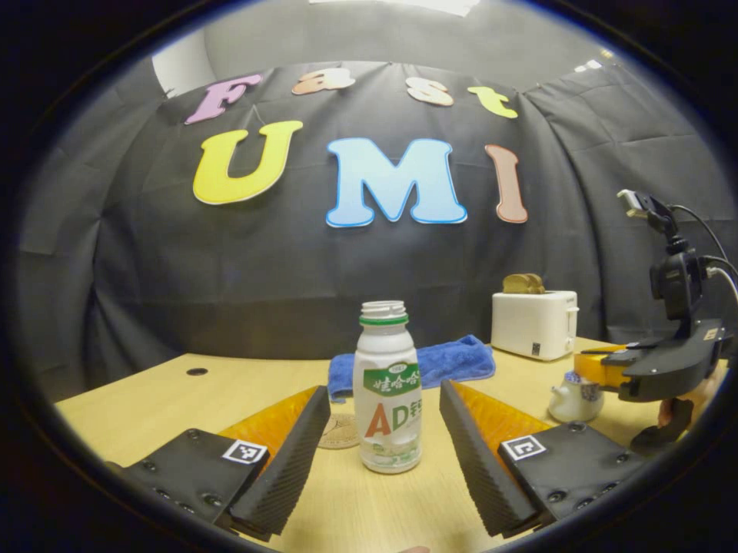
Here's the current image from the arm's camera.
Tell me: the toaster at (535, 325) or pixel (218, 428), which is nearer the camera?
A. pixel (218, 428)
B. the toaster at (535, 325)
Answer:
A
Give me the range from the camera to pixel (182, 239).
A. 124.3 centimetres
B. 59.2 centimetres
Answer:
B
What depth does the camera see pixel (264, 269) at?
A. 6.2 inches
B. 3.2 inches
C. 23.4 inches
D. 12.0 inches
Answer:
C
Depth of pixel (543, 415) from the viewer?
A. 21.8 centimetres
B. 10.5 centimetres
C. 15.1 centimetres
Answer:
A
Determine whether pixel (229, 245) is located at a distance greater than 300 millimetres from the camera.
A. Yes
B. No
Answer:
A
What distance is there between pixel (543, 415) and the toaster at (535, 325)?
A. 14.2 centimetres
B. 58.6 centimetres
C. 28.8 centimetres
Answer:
C
